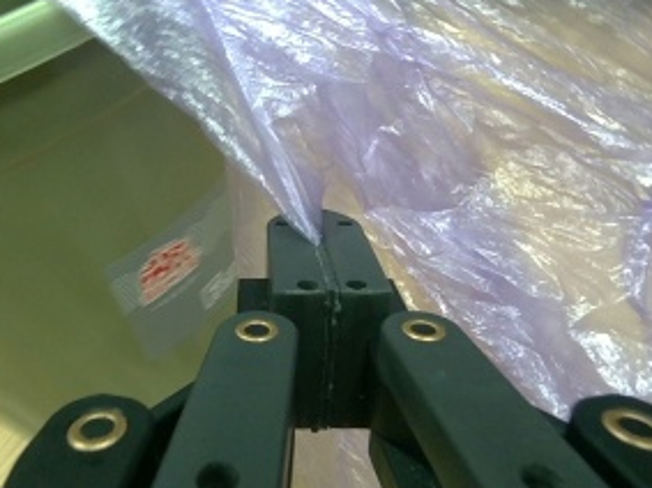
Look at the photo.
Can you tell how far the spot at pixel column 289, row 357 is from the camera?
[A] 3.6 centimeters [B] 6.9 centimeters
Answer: [B] 6.9 centimeters
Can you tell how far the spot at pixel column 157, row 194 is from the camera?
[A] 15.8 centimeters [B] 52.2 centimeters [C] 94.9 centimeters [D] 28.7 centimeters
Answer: [A] 15.8 centimeters
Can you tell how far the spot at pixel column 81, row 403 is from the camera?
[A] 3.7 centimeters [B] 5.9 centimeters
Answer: [B] 5.9 centimeters
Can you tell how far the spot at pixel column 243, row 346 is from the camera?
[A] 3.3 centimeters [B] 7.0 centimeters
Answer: [B] 7.0 centimeters
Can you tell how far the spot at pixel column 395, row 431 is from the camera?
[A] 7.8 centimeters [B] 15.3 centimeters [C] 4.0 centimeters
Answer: [A] 7.8 centimeters
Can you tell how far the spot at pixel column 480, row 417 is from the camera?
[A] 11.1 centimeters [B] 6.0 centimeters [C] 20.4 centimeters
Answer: [B] 6.0 centimeters
